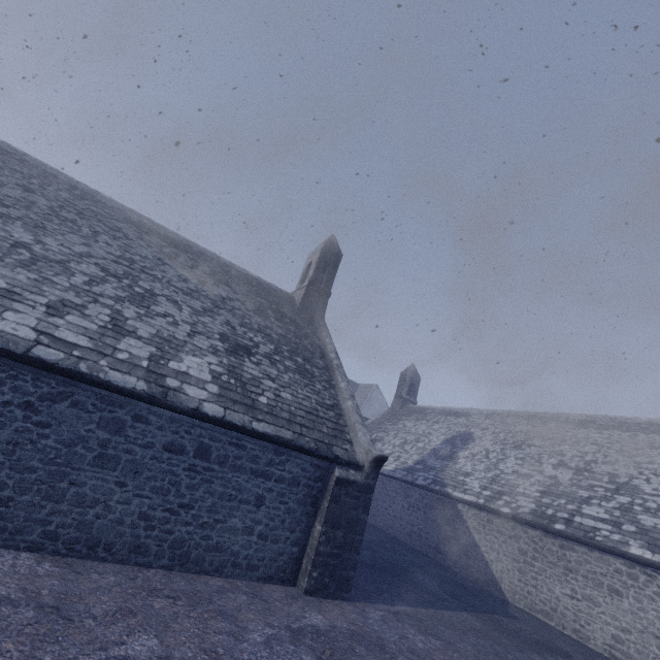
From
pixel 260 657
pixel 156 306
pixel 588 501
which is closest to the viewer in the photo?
pixel 260 657

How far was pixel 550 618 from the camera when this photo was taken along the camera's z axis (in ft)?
36.2

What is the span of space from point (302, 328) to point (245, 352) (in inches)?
157

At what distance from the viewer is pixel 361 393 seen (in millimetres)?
40250

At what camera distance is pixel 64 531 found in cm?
563

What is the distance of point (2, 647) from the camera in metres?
3.52

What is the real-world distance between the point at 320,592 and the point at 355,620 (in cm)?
90

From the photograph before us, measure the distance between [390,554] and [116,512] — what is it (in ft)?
37.0

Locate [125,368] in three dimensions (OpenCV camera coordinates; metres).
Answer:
(-4.09, 0.77, 6.59)

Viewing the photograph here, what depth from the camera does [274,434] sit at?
753cm

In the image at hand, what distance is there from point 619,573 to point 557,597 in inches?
85.7

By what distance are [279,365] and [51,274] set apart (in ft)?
19.4

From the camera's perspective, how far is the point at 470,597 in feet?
36.2

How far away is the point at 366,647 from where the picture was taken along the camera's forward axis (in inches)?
232

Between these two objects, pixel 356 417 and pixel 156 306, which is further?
pixel 356 417

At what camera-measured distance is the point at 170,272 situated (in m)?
10.6

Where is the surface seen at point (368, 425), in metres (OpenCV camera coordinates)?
(3.39, 8.37, 28.95)

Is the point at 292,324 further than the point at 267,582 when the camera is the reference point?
Yes

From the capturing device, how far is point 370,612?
24.2ft

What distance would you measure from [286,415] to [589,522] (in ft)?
38.3

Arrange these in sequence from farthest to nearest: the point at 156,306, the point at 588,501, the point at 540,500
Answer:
1. the point at 540,500
2. the point at 588,501
3. the point at 156,306

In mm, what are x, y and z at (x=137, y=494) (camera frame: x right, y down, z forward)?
(-3624, 3100, 6219)
